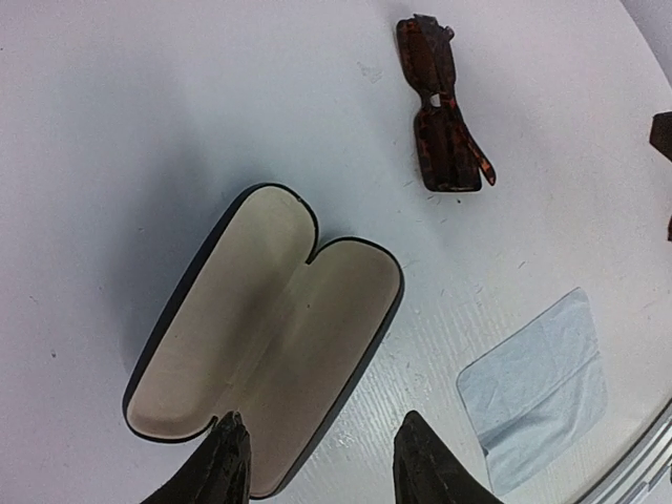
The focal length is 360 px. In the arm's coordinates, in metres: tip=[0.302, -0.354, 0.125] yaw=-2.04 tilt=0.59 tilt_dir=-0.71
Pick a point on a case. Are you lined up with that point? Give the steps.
Case: at (271, 326)
Spot straight below the gripper: (295, 364)
Offset right in the image ≈ -0.013 m
Offset up in the image ≈ 0.021 m
Image right, in the arm's axes = (cos(yaw), sin(yaw)) = (cos(-2.04), sin(-2.04)) = (-0.452, -0.892)
Image up, in the arm's axes = (-sin(yaw), cos(yaw)) = (0.892, -0.452)
Move = offset right × image right + offset up × image up = -0.013 × (-0.452, -0.892) + 0.021 × (0.892, -0.452) = (0.025, 0.002) m
Target = tip + move = (0.302, -0.354) + (0.025, 0.002) = (0.327, -0.352) m
Length of the move = √(0.025² + 0.002²) = 0.025 m
Lined up (within 0.02 m)? 0.025 ≥ 0.02, so no
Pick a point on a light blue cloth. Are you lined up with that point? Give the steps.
Light blue cloth: at (532, 394)
Spot straight below the gripper: (295, 364)
Offset right in the image ≈ 0.182 m
Offset up in the image ≈ -0.042 m
Image right, in the arm's axes = (cos(yaw), sin(yaw)) = (cos(-2.04), sin(-2.04)) = (-0.452, -0.892)
Image up, in the arm's axes = (-sin(yaw), cos(yaw)) = (0.892, -0.452)
Move = offset right × image right + offset up × image up = 0.182 × (-0.452, -0.892) + (-0.042) × (0.892, -0.452) = (-0.120, -0.143) m
Target = tip + move = (0.302, -0.354) + (-0.120, -0.143) = (0.182, -0.497) m
Length of the move = √((-0.120)² + (-0.143)²) = 0.187 m
Lined up (within 0.02 m)? 0.187 ≥ 0.02, so no
